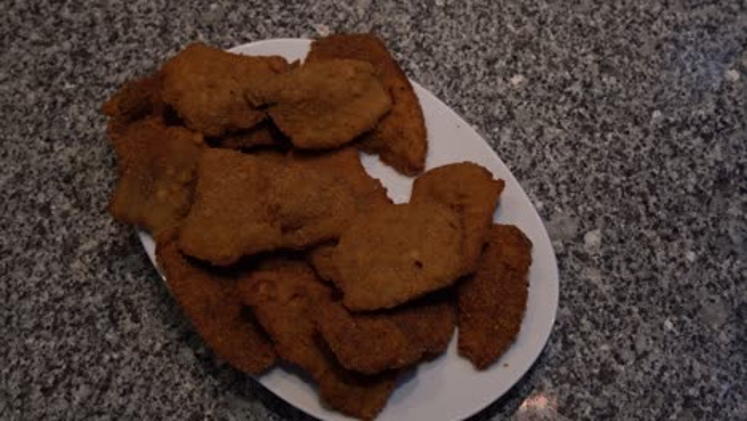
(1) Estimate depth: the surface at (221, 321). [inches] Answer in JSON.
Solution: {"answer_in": 34.1}
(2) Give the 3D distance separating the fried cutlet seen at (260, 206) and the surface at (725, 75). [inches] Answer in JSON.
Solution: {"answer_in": 18.1}
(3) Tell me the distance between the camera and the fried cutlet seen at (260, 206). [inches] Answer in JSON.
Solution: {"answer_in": 34.0}
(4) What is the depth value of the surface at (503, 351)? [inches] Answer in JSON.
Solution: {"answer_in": 35.3}
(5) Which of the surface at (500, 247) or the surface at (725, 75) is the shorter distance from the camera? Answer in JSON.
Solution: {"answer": "surface at (500, 247)"}
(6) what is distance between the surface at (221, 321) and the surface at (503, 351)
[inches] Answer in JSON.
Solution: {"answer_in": 8.0}
